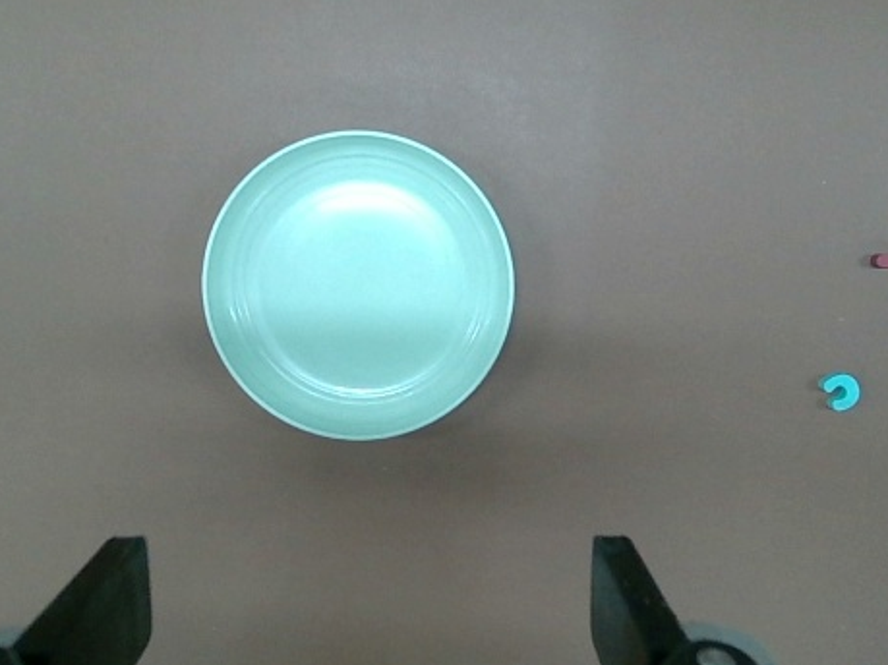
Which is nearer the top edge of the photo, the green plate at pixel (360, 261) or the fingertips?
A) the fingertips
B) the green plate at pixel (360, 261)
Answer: B
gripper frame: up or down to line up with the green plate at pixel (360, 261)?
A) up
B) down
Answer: A
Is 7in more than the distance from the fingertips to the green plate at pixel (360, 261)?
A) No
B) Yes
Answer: A
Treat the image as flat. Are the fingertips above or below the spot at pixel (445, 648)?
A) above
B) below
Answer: A
